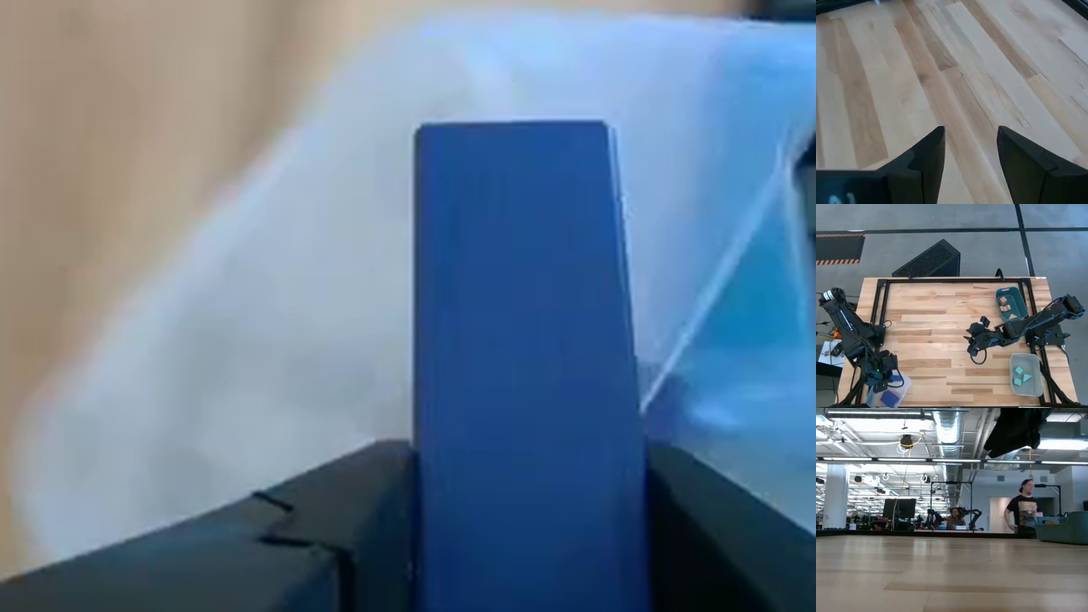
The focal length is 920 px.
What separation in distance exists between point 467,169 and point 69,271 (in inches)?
5.39

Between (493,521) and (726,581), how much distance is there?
0.025m

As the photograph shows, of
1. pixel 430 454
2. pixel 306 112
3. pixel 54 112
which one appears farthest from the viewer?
pixel 306 112

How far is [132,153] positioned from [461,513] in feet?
0.505

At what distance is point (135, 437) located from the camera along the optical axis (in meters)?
0.227

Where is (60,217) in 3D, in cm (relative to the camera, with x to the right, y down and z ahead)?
(-8.0, -2.0, 21.5)

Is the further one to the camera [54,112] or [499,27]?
[499,27]

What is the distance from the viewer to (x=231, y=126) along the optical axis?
227mm

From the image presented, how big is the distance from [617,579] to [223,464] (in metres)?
0.163

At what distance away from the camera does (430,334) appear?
10.2 cm

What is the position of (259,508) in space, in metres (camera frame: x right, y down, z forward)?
(-0.012, 0.017, 0.077)

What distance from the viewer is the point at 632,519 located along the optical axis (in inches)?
3.65

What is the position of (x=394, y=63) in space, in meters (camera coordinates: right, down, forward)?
(-0.003, -0.062, 0.240)

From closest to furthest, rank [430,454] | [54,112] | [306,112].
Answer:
[430,454] < [54,112] < [306,112]

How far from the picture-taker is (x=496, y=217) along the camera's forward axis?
10.8 cm

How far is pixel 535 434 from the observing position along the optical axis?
0.097 metres

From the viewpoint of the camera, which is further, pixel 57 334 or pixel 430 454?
pixel 57 334

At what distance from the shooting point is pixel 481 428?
0.097 m

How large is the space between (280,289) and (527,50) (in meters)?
0.094

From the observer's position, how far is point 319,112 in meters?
0.234

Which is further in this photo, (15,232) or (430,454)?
(15,232)

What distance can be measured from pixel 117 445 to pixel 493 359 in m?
0.152

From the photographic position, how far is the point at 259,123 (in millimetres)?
229
